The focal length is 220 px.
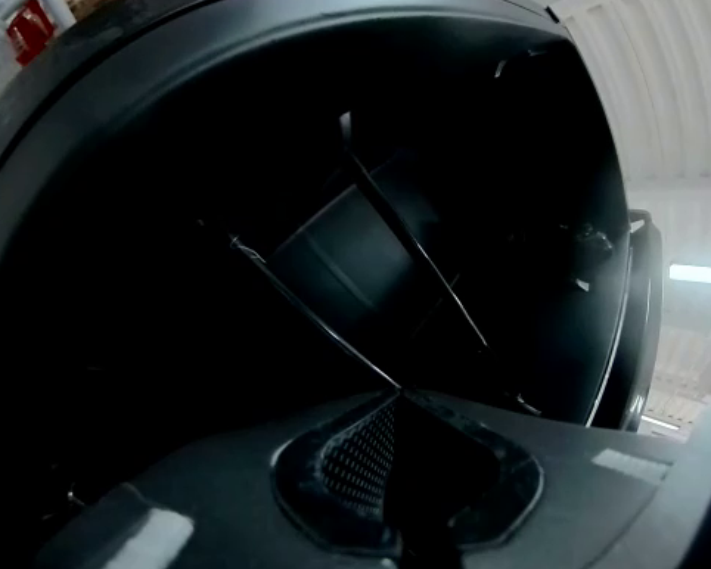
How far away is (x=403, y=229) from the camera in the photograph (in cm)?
12.7

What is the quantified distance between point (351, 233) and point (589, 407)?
388mm

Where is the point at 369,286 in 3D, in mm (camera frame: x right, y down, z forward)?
(23, 4, 377)

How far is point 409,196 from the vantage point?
1.296 ft

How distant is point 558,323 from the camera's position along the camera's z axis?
0.715 feet

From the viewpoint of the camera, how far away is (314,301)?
0.34 meters

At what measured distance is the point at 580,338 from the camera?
18.2cm

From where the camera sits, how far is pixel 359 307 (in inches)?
14.65

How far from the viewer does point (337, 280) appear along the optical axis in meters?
0.35

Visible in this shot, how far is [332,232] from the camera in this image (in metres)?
0.34

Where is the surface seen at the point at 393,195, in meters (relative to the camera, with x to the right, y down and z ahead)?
(0.065, -0.162, 0.380)

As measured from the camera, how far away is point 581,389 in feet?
0.48

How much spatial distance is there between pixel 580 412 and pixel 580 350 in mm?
77

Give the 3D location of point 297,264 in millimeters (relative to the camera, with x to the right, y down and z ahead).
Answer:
(-85, -29, 325)

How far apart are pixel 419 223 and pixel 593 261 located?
1.018ft
